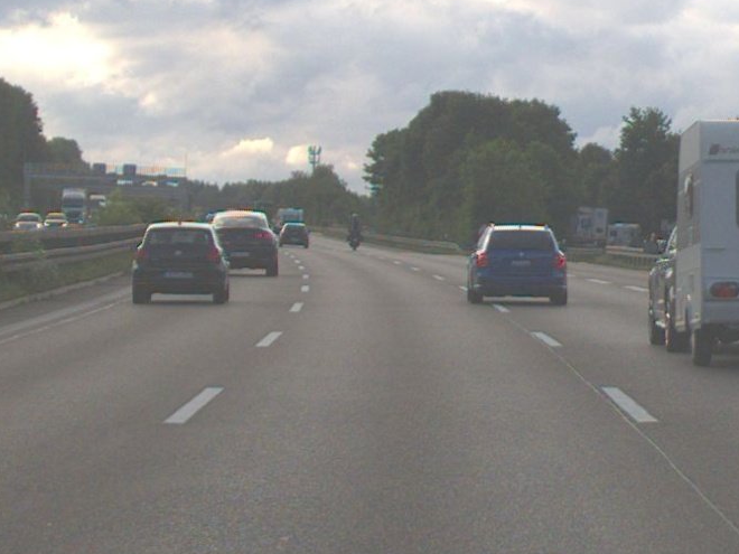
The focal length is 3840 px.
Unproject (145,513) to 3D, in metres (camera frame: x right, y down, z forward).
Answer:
(-1.12, 1.17, 19.18)

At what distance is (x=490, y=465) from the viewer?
76.7 feet

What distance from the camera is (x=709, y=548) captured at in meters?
17.4

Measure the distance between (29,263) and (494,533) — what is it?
49.1 m

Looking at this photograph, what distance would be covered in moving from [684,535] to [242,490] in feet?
11.4

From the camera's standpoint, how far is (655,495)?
66.8 feet

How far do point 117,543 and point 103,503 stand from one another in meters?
2.52

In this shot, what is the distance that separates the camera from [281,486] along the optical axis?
69.6ft

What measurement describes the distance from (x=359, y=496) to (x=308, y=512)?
99 centimetres

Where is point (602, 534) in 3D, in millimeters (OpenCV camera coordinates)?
(1117, 1224, 18331)

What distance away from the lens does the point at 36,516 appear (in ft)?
63.0

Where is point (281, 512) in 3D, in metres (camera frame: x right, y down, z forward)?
(-0.44, 1.17, 19.26)

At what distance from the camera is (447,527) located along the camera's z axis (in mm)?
18541

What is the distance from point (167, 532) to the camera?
60.1ft

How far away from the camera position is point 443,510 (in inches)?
765

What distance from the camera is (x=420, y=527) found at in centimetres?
1854
